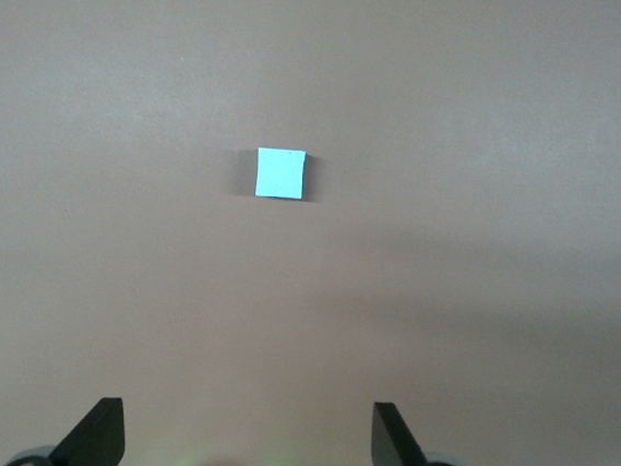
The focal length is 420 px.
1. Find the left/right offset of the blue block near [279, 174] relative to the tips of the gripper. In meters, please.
0.016 m right
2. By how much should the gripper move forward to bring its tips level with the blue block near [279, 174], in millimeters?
382 mm
